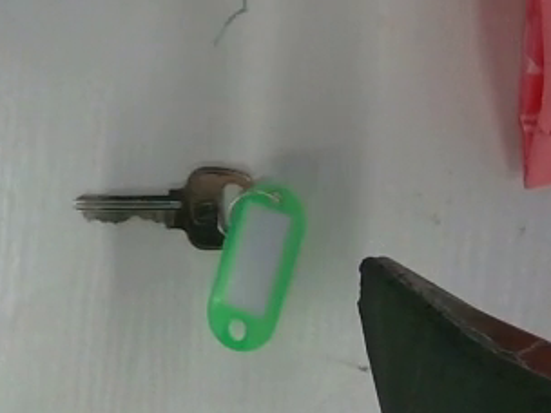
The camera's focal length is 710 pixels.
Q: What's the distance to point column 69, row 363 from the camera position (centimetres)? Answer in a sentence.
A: It's about 21.1 cm away.
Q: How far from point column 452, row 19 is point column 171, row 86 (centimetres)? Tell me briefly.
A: roughly 8.2 cm
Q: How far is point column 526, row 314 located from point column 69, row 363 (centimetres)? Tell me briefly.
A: Around 13.9 cm.
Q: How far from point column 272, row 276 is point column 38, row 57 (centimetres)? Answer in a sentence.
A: It comes to 9.1 cm.
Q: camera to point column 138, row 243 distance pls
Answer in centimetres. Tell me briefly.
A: Roughly 20.8 cm.
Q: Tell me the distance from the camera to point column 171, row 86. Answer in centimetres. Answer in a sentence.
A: Point column 171, row 86 sits about 20.2 cm away.
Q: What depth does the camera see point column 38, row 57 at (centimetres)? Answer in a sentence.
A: I'd say 19.6 cm.
